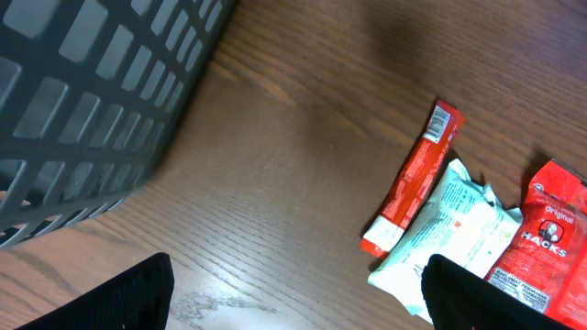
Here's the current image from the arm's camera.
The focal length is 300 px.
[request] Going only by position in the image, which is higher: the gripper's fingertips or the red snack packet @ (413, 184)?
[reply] the red snack packet @ (413, 184)
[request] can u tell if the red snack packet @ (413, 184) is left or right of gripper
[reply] right
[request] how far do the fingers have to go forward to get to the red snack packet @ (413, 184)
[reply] 6 in
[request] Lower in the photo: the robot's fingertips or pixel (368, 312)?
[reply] pixel (368, 312)
